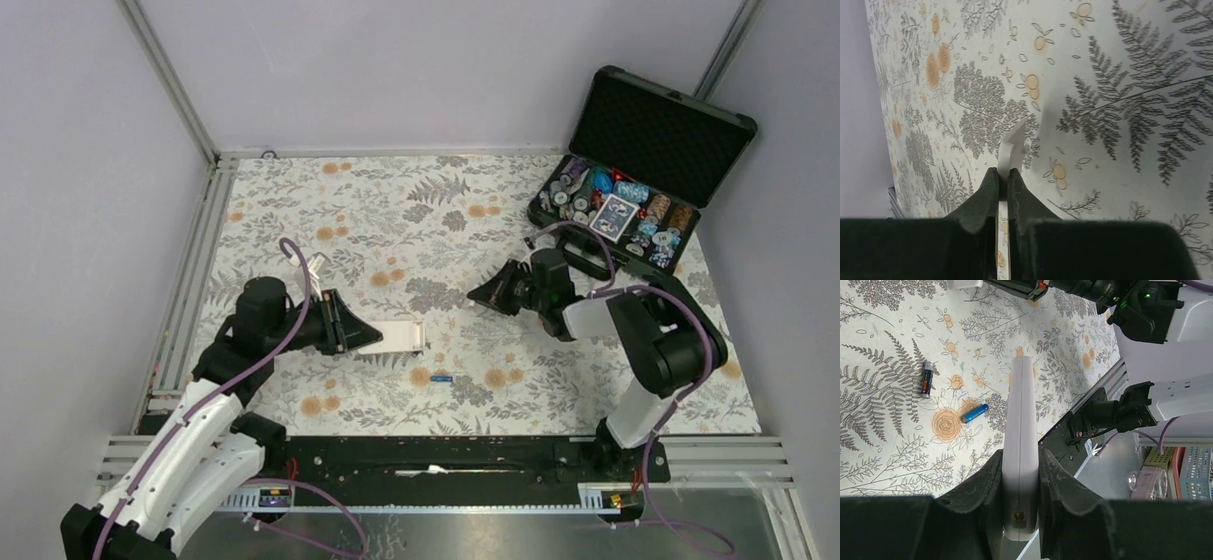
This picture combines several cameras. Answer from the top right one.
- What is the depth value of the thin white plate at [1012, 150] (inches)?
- 5.0in
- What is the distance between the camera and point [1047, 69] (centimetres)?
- 15.3cm
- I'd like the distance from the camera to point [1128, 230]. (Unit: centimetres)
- 3.3cm
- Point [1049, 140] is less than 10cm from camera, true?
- no
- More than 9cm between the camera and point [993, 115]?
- yes
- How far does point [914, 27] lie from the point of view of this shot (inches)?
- 12.3in
